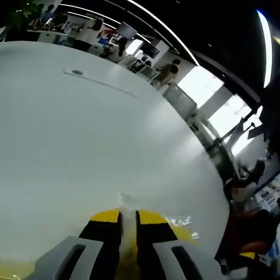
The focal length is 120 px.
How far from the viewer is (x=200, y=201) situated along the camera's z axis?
25.5 cm

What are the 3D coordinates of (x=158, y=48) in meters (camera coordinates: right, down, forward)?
(0.977, -4.437, 4.683)

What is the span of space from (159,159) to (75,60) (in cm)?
50.0

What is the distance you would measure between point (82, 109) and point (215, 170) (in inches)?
25.17

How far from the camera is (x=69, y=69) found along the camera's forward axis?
294 mm

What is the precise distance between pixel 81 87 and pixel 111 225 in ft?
0.96

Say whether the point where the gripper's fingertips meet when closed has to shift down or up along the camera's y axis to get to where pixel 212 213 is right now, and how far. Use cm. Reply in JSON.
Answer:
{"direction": "down", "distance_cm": 13.7}

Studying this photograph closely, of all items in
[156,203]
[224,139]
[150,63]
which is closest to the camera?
[156,203]

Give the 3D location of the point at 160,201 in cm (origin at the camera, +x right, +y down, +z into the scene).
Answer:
(3.4, 9.5, 17.5)

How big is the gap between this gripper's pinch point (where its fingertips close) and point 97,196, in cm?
3.4

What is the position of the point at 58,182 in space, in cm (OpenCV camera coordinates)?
(-8.3, 4.2, 10.1)

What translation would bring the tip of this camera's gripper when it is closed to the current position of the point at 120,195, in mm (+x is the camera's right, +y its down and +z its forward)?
(-11, 5, 23)

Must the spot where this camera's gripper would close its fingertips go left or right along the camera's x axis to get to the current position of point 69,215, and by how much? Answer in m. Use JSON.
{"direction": "left", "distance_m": 0.053}

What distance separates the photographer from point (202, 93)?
4.17m

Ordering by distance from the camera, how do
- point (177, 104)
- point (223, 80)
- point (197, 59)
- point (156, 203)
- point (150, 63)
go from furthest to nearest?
1. point (197, 59)
2. point (223, 80)
3. point (150, 63)
4. point (177, 104)
5. point (156, 203)

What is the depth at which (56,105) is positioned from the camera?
0.17 m

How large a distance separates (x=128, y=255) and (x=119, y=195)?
0.07 meters

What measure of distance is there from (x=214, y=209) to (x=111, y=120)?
37.8cm

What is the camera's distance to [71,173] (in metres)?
0.12

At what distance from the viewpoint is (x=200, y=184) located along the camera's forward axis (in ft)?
1.03

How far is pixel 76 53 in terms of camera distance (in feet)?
1.57

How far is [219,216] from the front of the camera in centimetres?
27.8

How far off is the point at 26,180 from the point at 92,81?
0.33 m

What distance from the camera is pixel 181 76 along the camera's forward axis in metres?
4.73

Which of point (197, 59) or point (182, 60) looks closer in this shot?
point (197, 59)

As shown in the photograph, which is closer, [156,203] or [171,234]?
[171,234]
